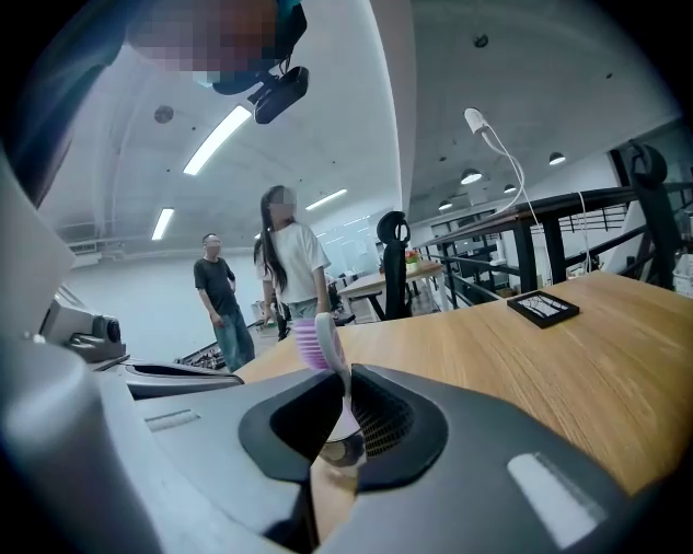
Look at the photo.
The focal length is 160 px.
(1) Give the depth of the surface at <422, 230> relative to the camera. Answer in a sentence.
Solution: The distance from the camera to the surface at <422, 230> is 17.9ft.
(2) Looking at this photo, what's the depth of the surface at <287, 130>? Answer in a sentence.
Solution: The depth at the surface at <287, 130> is 7.2ft.
(3) Would you say the surface at <304, 185> sits under 7.8ft away from the camera? Answer yes or no.
Solution: no
(4) Are the camera and the surface at <385, 135> less than 7ft apart? Answer yes or no.
Solution: no
(5) Is it more than 9ft from the camera to the surface at <391, 182>? Answer yes or no.
Solution: yes
(6) From where the camera stands, is the surface at <246, 379> or the surface at <277, 163> closer? Answer in a sentence.
Solution: When the surface at <246, 379> and the surface at <277, 163> are compared by distance to the camera, the closer is the surface at <246, 379>.
